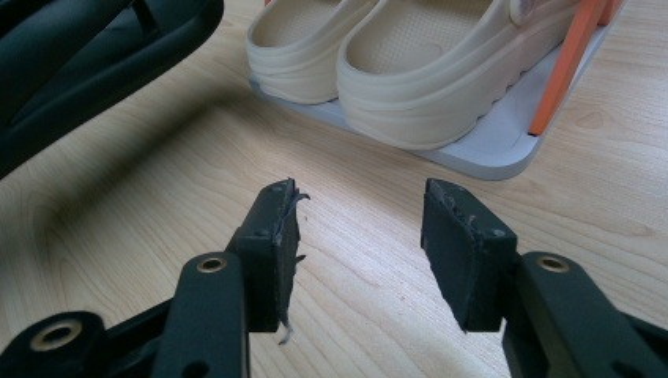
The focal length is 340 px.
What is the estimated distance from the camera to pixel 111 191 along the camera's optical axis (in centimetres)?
29.1

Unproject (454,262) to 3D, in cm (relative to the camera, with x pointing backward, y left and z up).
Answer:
(-8.3, -2.9, -1.8)

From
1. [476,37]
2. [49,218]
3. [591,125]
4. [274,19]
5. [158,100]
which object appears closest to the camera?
[476,37]

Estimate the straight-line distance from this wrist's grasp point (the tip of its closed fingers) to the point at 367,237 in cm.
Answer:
8.8

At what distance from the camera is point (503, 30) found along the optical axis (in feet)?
0.591

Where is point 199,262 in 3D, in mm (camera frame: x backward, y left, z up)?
(-71, 28, -15)

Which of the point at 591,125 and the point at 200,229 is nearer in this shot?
the point at 591,125

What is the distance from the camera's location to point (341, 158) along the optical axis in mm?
238

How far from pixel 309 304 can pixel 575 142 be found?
175 millimetres

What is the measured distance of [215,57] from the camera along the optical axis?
0.377 metres

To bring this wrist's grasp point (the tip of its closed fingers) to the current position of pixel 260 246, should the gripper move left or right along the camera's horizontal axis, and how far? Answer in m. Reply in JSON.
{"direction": "left", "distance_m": 0.024}

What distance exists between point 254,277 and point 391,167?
0.161m

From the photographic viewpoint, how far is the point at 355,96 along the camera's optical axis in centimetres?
19.0

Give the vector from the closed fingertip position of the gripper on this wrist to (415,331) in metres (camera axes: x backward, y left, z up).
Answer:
(-0.049, -0.030, -0.061)

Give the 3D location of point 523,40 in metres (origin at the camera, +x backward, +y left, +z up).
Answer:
(-0.195, -0.109, 0.085)

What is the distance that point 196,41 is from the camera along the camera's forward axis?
0.239m

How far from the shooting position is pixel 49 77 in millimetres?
186

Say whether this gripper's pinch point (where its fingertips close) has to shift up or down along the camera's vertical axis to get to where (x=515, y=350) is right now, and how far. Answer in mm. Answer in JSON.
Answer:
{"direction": "down", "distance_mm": 25}

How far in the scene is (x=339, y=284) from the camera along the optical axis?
18.5 centimetres

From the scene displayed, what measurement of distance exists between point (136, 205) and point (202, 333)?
256 mm

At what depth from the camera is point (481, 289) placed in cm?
7.4

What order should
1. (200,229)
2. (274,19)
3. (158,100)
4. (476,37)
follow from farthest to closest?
(158,100) > (274,19) > (200,229) > (476,37)

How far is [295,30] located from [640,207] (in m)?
0.239

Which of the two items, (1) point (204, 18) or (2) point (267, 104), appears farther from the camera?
(2) point (267, 104)

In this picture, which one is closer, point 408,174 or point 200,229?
point 408,174

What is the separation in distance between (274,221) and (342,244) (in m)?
0.124

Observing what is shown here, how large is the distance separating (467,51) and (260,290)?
0.157 meters
